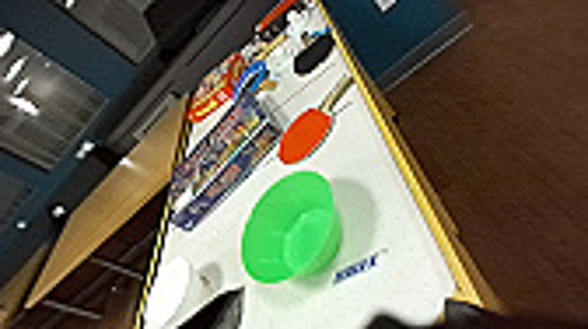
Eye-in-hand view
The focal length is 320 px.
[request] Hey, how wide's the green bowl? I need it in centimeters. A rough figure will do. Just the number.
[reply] 17
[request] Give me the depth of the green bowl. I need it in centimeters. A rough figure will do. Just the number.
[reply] 59
